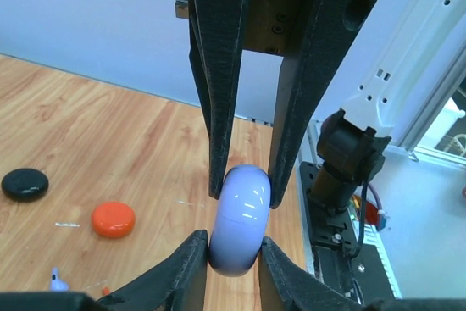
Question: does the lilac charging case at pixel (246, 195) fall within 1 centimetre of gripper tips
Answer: no

